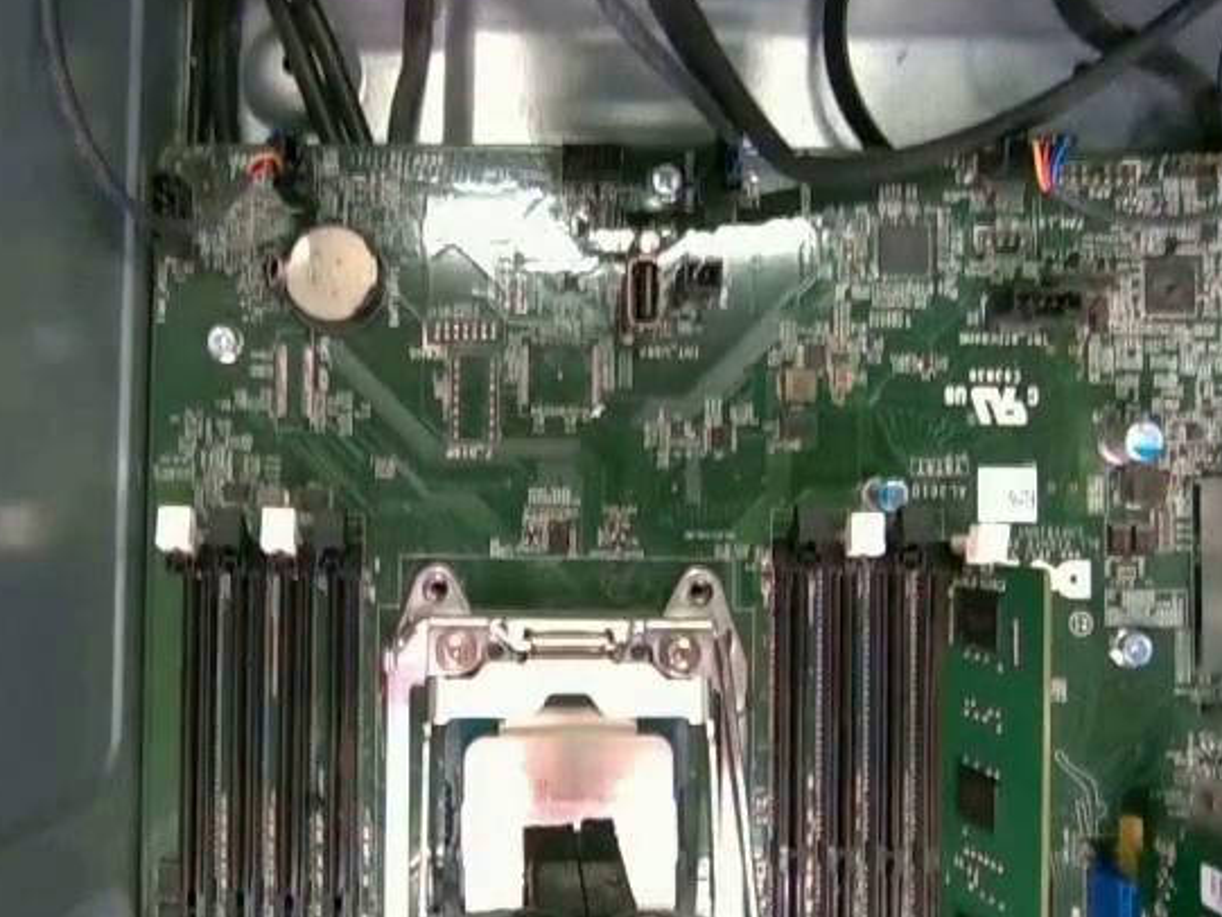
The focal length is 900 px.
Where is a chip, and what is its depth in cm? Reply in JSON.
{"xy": [974, 793], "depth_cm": 17.3}
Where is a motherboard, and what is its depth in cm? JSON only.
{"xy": [793, 540], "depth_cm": 18.3}
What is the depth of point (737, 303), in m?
0.193
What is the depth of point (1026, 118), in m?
0.182
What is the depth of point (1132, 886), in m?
0.178
